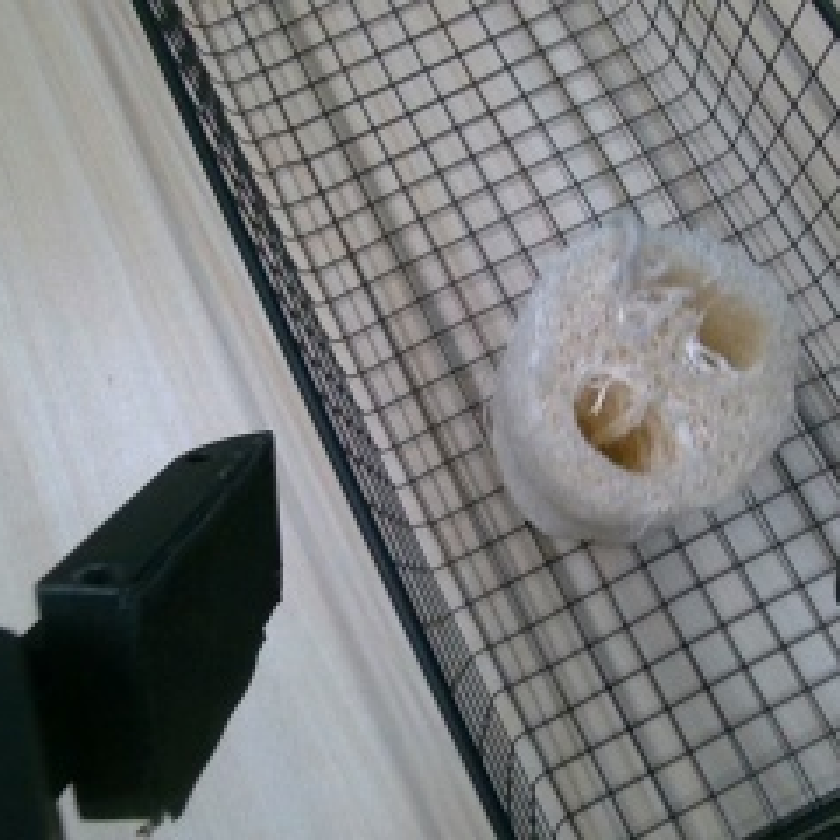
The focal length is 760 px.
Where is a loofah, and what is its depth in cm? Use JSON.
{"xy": [642, 400], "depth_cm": 15.5}
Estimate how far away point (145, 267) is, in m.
0.254
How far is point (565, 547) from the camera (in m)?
0.229
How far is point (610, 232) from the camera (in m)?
0.153
